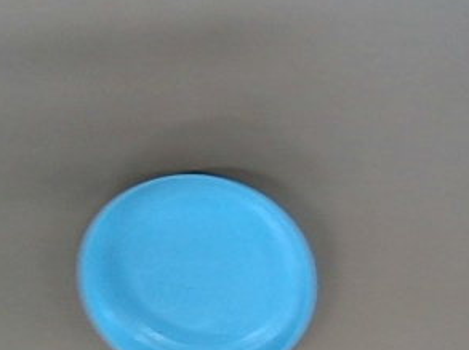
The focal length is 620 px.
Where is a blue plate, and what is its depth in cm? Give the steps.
Pixel: (196, 272)
Endpoints: (79, 278), (314, 278)
Size in the image = 314 - 79 = 235 px
Physical size ≈ 19.9 cm
Distance = focal length * physical size / size in the image = 620 * 19.9 / 235 = 52.5 cm
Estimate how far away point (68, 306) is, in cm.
57.0
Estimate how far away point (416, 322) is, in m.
0.54
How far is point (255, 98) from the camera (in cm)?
49.3
